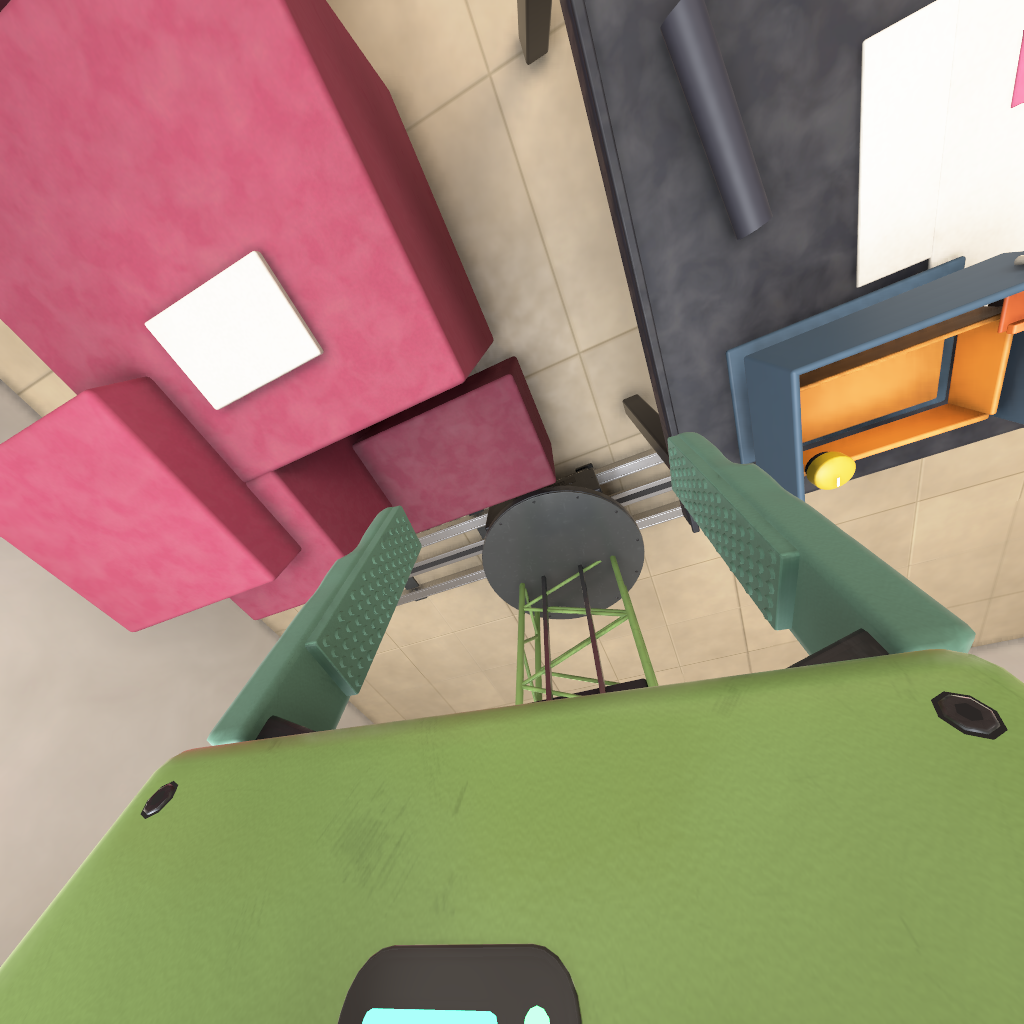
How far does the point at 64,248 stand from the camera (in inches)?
20.01

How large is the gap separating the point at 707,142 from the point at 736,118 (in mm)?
26

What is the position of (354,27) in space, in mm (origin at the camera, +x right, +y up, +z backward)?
(-324, 997, -756)

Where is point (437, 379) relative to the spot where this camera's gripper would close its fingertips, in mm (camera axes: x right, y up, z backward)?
(-125, 203, -432)

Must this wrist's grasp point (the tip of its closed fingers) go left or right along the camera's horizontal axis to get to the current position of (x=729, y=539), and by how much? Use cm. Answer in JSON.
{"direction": "right", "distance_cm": 4.7}

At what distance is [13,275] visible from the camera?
0.53 meters

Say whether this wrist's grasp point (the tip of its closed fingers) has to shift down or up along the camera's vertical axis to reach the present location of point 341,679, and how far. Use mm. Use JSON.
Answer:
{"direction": "down", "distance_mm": 50}

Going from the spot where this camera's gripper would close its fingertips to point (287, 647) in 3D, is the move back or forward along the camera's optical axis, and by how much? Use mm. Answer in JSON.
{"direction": "back", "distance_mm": 55}

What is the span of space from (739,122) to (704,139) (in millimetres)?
31

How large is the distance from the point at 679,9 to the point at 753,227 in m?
0.19

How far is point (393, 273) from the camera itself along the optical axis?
1.664ft

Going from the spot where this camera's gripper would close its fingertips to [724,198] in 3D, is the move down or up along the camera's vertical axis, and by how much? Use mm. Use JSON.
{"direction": "up", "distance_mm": 335}

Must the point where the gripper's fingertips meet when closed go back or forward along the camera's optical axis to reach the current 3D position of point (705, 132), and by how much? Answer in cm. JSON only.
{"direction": "forward", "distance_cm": 22.4}

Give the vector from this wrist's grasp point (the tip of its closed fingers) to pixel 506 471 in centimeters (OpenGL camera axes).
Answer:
(-2.2, 9.9, -80.4)

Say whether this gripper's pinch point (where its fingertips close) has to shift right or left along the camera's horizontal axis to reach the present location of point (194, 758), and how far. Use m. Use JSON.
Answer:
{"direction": "left", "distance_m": 0.056}

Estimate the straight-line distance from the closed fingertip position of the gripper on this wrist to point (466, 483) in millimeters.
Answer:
840

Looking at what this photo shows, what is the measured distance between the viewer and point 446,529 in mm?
1343

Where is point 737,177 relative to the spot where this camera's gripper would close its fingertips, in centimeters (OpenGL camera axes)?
(22.5, 34.0, -23.4)

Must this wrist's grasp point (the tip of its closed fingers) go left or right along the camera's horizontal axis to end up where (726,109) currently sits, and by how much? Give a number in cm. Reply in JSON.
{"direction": "right", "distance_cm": 19.9}

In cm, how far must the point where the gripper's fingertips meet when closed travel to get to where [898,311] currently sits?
49.4
